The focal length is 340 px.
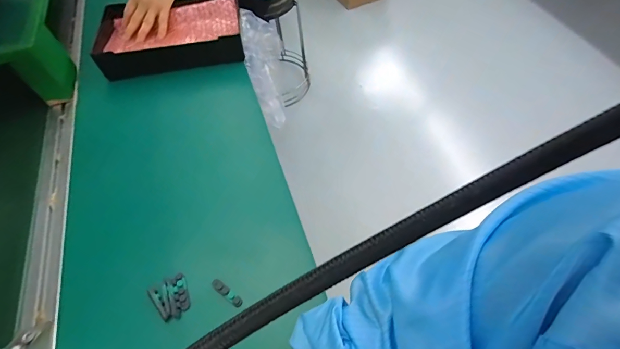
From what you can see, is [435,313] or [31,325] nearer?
[435,313]

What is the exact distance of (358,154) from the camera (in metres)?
1.752

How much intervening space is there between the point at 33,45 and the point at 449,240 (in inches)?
24.99

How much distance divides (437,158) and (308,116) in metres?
0.765

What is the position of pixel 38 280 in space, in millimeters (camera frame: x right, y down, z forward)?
(-331, 129, 408)

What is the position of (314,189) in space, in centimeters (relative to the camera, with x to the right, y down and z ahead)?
(2.3, 7.7, 174.6)

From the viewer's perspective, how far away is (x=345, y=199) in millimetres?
1789

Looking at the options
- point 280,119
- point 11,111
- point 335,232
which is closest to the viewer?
point 11,111

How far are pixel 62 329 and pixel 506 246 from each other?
458 millimetres

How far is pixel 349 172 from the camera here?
5.800 feet

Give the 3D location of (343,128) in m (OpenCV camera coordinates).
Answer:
(0.168, -0.232, 1.704)

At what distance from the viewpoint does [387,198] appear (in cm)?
182.1

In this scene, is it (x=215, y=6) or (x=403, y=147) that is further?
(x=403, y=147)

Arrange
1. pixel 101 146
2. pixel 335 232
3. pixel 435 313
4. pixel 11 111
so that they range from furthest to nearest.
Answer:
pixel 335 232
pixel 11 111
pixel 101 146
pixel 435 313

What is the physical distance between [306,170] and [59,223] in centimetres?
131.8

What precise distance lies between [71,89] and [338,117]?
123.5 cm

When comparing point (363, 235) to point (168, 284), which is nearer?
point (168, 284)

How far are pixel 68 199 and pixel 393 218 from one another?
1579 mm

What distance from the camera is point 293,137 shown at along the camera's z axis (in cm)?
166.8

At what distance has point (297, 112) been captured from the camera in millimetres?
1642

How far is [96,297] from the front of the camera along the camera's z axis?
0.424 metres

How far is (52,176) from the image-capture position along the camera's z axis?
50.3cm

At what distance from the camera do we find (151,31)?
650 millimetres
